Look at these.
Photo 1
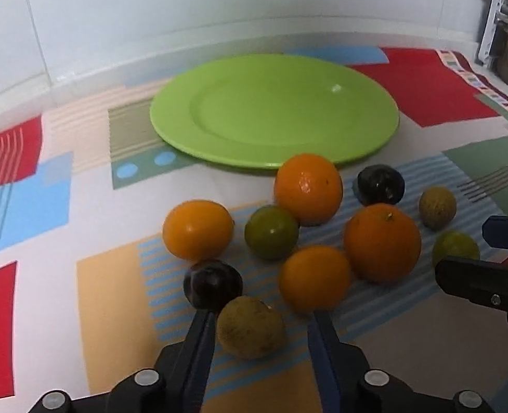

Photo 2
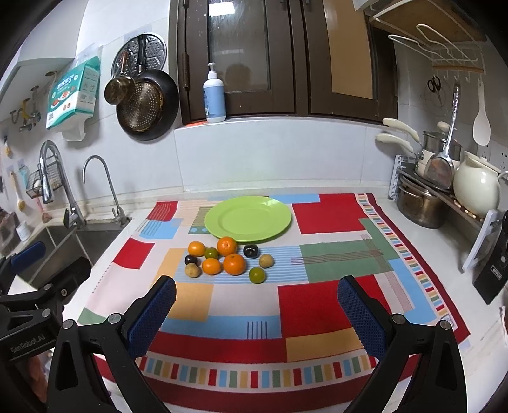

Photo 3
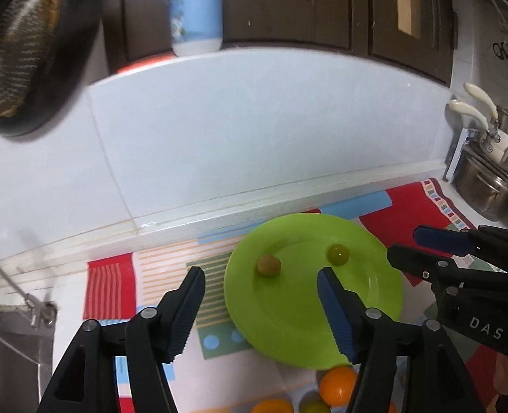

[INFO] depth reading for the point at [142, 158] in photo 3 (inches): 9.1
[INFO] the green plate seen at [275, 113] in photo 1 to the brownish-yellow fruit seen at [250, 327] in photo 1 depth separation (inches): 6.2
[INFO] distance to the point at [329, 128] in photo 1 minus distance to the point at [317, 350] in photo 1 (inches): 6.2
